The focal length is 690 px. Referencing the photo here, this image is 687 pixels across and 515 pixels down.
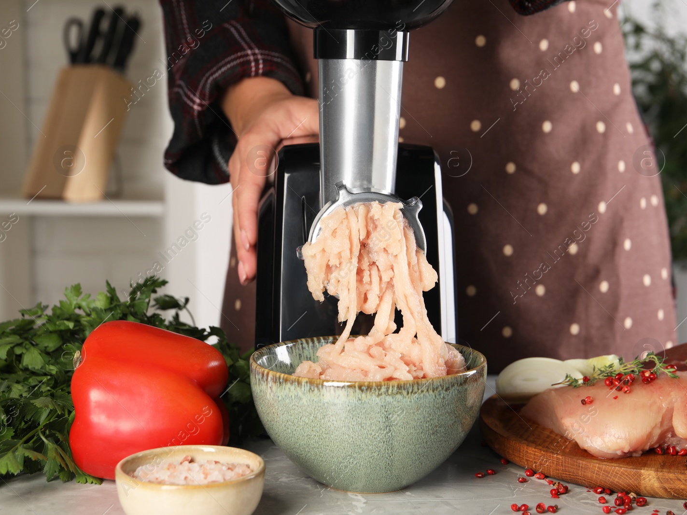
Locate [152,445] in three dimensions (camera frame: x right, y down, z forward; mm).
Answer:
(-178, 175, 644)

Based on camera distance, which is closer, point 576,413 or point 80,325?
point 576,413

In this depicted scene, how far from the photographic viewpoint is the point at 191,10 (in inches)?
42.2

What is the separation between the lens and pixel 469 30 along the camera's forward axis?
107 centimetres

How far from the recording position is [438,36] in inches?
42.4

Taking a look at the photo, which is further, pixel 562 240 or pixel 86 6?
pixel 86 6

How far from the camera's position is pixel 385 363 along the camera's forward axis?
24.7 inches

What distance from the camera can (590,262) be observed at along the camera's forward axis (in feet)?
3.67

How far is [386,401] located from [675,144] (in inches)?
78.2

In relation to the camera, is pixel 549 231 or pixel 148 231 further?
pixel 148 231

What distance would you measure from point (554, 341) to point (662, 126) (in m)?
1.41

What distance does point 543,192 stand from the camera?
43.4 inches

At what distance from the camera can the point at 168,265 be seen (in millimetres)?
2069

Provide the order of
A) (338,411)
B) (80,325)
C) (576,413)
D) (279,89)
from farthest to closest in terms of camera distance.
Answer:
(279,89) > (80,325) > (576,413) > (338,411)

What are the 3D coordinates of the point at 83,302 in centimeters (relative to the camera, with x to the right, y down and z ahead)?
(-31, 5, 83)

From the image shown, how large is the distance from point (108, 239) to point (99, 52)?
1.98 feet

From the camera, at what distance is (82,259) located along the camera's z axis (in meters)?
2.32

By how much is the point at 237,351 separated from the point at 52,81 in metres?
1.76

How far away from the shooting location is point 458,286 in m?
1.11

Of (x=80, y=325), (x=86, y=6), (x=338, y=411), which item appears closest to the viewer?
(x=338, y=411)

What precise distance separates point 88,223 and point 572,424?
1995 millimetres

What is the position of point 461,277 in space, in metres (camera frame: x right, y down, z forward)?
(0.19, 0.03, 1.10)
